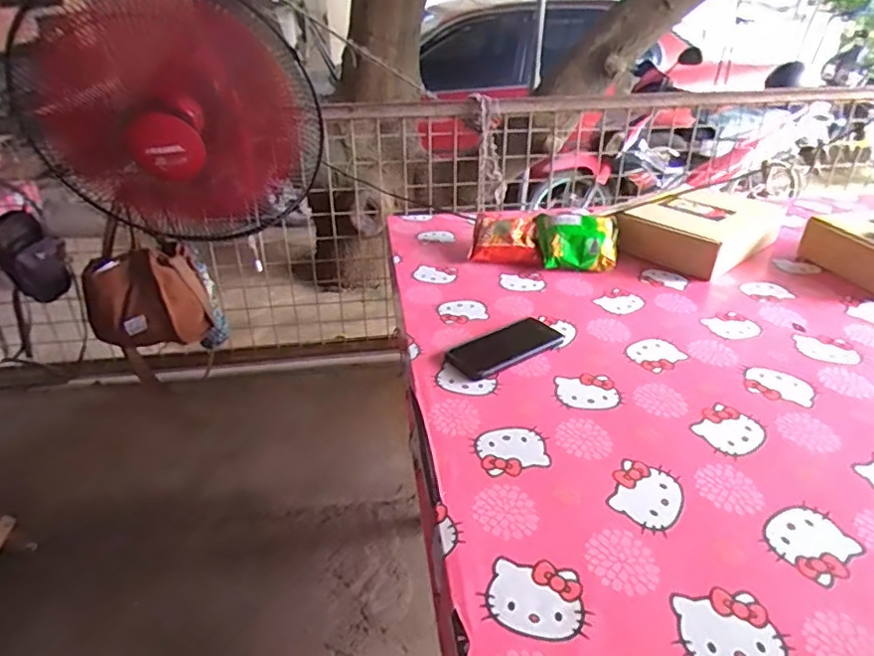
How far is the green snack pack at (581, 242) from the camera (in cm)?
106.3
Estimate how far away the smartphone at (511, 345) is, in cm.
81.4
